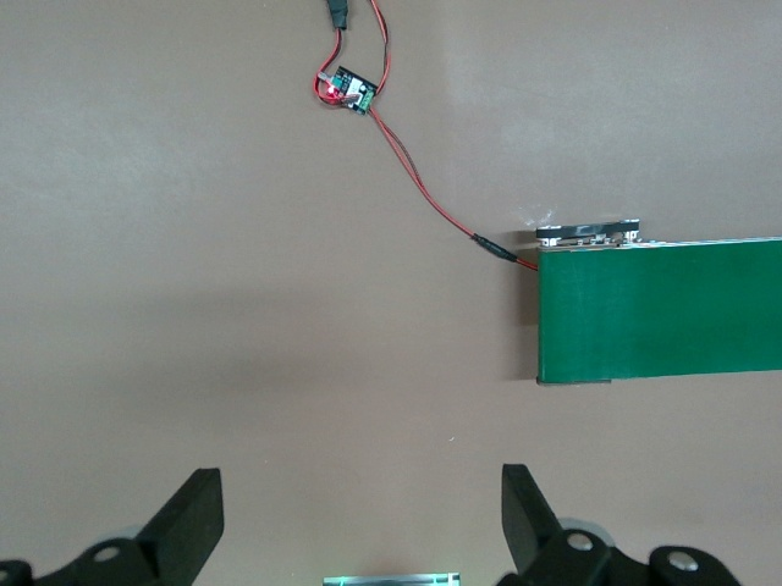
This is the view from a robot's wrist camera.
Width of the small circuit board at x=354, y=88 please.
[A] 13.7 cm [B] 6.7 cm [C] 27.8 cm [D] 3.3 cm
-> [D]
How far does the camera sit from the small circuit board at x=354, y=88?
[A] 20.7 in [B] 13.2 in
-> [A]
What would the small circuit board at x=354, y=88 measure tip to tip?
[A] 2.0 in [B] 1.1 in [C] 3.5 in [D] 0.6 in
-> [A]
